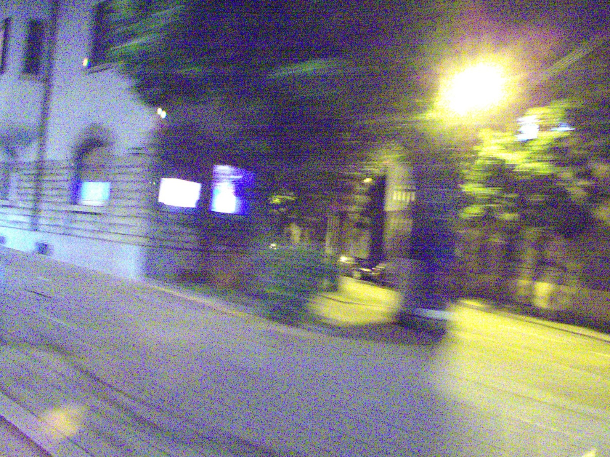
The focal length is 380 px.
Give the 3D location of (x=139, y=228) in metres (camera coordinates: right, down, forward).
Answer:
(-3.74, 0.00, 8.37)

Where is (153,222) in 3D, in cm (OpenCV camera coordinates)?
(-344, -13, 844)

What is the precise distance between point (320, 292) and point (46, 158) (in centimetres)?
934

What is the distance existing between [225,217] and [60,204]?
458cm

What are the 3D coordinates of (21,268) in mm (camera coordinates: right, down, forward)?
(-6399, 868, 8261)

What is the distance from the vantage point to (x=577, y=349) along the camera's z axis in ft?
32.6

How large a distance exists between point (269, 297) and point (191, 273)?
11.4ft

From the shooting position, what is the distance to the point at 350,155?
7.71 m

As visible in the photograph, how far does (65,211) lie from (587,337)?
16195mm

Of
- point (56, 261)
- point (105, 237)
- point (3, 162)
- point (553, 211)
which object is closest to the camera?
point (105, 237)

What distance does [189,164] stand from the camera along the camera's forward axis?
9276 millimetres

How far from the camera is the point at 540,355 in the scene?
27.2ft

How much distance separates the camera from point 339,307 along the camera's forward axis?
10.0m

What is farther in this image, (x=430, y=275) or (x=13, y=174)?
(x=13, y=174)

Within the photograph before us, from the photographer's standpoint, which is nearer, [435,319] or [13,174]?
[435,319]

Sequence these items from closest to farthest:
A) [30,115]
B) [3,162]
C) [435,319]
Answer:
[435,319], [30,115], [3,162]

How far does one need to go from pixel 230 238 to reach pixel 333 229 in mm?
5583

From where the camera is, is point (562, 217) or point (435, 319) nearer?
point (435, 319)

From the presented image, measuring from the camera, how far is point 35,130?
10.8m

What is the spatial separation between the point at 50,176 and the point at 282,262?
8201mm

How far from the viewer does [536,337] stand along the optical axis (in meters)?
10.9

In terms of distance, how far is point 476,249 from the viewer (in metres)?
22.2

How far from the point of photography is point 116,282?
8.02 meters
